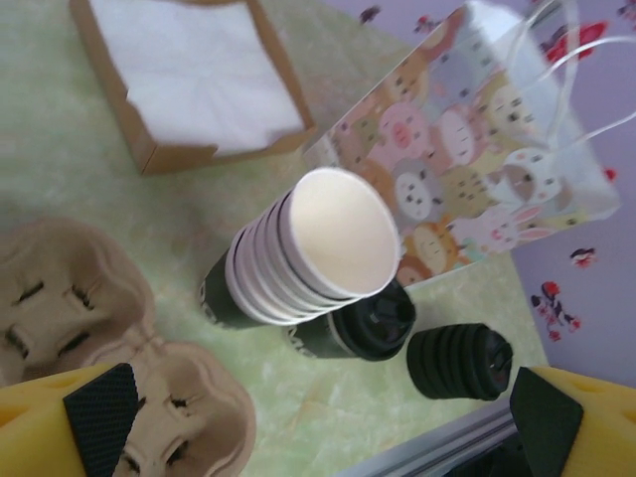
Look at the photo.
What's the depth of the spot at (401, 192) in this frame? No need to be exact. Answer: 42 cm or so.
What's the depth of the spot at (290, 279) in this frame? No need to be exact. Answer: 24 cm or so.
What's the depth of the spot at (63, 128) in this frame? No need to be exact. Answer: 36 cm or so.
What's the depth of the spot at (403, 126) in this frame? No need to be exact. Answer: 39 cm or so.
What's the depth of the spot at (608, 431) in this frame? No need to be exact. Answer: 6 cm or so.
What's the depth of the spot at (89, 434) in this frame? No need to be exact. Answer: 8 cm or so.
